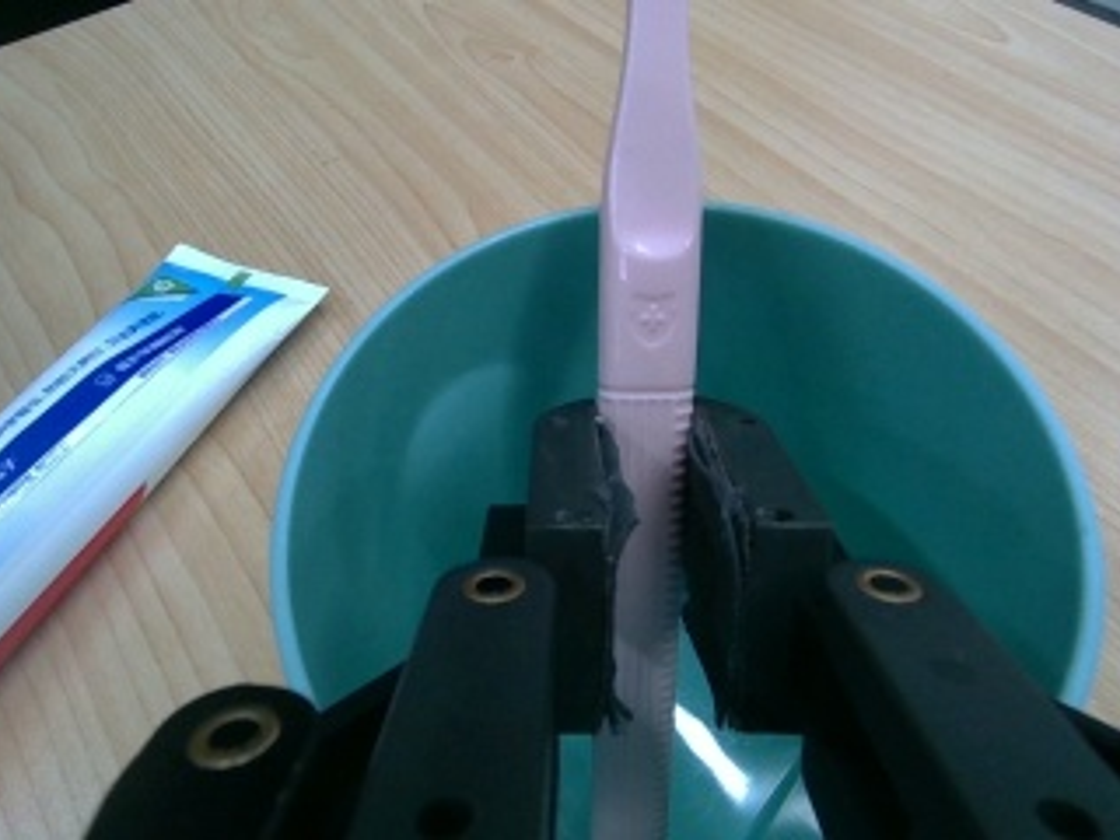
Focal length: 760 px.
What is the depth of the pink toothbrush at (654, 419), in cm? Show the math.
True size ≈ 1.1 cm
Opposite edges: (599, 419), (687, 420)
Size in the image = √((687 − 599)² + (420 − 419)²) = 88 px
Depth = focal length × true size ÷ size in the image = 760 × 1.1 ÷ 88 = 9.5 cm
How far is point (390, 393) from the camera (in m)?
0.105
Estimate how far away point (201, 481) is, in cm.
20.4
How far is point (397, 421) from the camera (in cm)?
10.9
